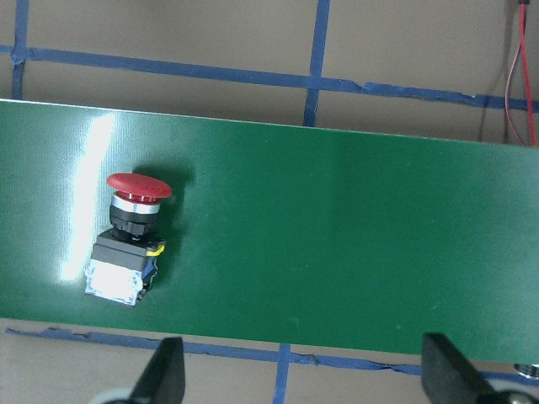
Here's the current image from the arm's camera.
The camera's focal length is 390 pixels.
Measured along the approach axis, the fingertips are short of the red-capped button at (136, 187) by 8.1 centimeters.
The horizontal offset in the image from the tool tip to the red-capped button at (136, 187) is 9.3 centimeters left.
